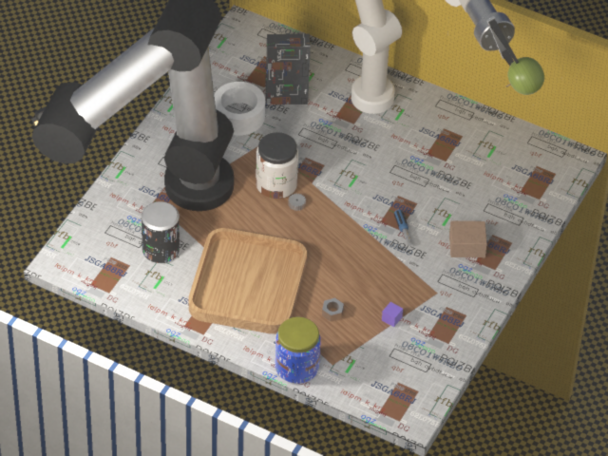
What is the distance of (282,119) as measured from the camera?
544.4cm

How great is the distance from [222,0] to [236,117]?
1539 mm

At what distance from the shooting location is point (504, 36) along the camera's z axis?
5.105m

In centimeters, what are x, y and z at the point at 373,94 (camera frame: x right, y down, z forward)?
(14.5, -27.8, 543.9)

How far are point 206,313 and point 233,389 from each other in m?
1.001

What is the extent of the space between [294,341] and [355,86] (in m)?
0.749

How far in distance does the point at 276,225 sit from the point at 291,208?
0.053m

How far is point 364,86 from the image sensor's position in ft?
17.832

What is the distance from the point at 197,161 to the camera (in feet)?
16.959

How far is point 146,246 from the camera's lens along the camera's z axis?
5.153m

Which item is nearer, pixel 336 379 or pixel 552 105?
pixel 336 379

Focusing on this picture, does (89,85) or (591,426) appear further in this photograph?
(591,426)

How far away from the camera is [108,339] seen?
612.9 centimetres

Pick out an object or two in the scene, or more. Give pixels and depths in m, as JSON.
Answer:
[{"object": "jar", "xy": [297, 350], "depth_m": 4.918}, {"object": "box", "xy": [287, 68], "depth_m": 5.387}]

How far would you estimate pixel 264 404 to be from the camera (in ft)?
19.753

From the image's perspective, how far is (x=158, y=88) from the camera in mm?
6657

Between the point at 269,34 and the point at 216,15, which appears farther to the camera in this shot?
the point at 269,34

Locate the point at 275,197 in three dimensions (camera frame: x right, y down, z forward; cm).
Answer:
(-5.9, -6.2, 529.0)
